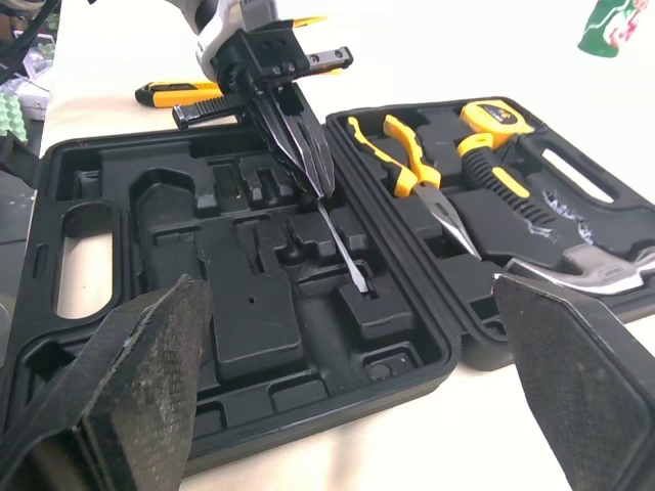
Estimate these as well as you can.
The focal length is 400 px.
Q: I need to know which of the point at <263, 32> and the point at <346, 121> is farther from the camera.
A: The point at <346, 121>
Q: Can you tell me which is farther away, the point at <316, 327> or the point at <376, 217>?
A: The point at <376, 217>
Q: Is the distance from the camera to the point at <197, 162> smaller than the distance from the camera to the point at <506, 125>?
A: Yes
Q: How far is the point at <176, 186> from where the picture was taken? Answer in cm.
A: About 28 cm
